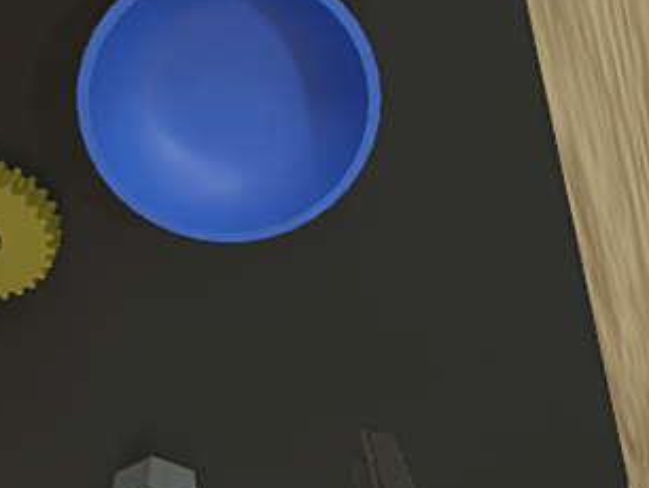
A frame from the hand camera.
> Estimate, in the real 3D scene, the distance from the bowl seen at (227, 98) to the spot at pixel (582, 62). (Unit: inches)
roughly 4.1 inches
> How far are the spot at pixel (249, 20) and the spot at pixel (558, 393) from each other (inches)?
roughly 7.2 inches
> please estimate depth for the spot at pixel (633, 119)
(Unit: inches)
roughly 9.5 inches
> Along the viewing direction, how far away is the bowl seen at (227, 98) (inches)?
roughly 8.6 inches
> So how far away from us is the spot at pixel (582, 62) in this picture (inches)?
roughly 9.0 inches
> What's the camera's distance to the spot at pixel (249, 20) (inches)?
roughly 8.1 inches
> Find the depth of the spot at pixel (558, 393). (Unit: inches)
roughly 11.7 inches
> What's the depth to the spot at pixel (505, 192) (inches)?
roughly 9.8 inches
